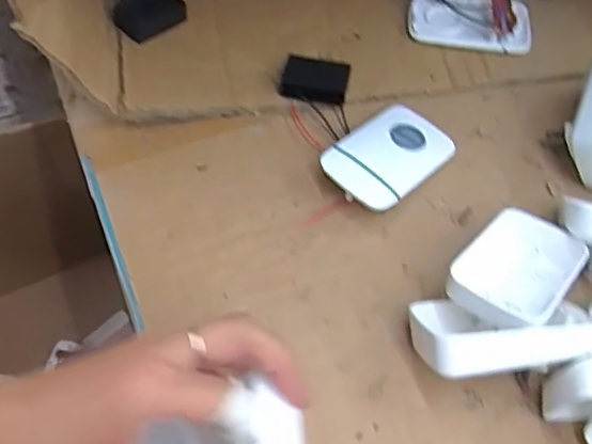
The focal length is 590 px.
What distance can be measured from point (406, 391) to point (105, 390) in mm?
183

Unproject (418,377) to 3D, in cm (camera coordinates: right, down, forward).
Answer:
(7.4, 9.4, 35.8)

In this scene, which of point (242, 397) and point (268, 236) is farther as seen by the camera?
point (268, 236)

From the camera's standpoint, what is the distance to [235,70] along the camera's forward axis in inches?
17.81

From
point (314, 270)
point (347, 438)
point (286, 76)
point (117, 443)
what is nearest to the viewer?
point (117, 443)

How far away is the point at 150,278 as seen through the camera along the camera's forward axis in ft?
1.248

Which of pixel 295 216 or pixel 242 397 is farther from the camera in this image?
pixel 295 216

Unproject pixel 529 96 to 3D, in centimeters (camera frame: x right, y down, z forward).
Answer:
(18.2, -9.8, 46.2)

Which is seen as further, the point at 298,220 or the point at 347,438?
the point at 298,220

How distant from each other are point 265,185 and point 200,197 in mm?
46

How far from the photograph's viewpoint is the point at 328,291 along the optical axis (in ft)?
1.248

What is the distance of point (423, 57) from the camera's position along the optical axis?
46.8 cm

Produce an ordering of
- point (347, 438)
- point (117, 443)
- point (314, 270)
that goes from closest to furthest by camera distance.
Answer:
point (117, 443)
point (347, 438)
point (314, 270)

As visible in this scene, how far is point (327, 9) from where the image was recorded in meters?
0.486

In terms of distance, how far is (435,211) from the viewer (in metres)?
0.416

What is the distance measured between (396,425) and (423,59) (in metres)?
0.278

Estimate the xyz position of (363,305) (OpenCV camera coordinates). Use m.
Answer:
(0.043, 0.053, 0.376)

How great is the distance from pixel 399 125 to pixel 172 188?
0.167 m

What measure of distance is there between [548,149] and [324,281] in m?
0.201

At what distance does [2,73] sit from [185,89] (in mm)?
1180

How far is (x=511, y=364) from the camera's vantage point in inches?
12.54

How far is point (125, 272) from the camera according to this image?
383 mm

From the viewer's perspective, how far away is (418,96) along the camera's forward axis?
0.454 meters
